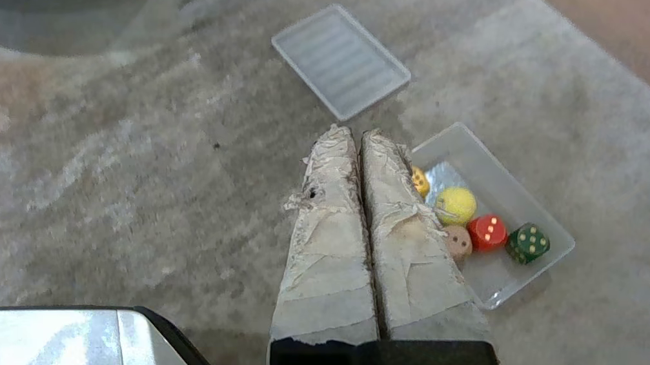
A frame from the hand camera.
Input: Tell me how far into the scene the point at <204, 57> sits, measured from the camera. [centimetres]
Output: The depth is 90.5 cm.
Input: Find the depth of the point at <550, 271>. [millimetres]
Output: The depth is 687 mm.
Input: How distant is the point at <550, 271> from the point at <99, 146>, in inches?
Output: Estimated: 33.9 in.
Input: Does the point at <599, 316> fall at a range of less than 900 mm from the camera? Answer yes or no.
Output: yes
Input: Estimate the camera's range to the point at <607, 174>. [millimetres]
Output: 752 mm.
